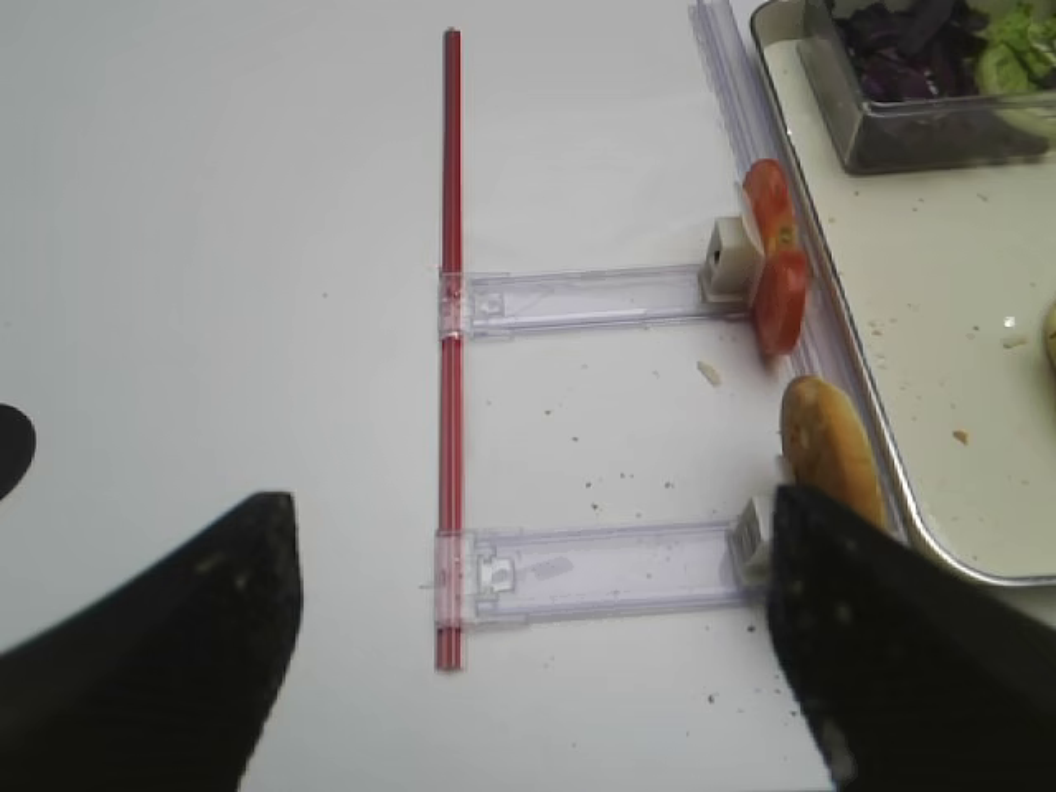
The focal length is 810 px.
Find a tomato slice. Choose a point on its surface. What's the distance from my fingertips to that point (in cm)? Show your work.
Where the fingertips would meet: at (537, 544), depth ~ 12.1 cm
Tomato slice: at (779, 306), depth ~ 34.6 cm
Ahead = object depth - fingertip depth = 34.6 - 12.1 = 22.5 cm
Right of the fingertips ~ 10.5 cm
Down from the fingertips ~ -5.0 cm
Distance = sqrt(ahead**2 + right**2 + down**2) = sqrt(22.5**2 + 10.5**2 + (-5.0)**2) = 25.3 cm
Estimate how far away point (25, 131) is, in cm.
49.6
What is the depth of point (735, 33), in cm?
51.8
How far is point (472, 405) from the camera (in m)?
0.377
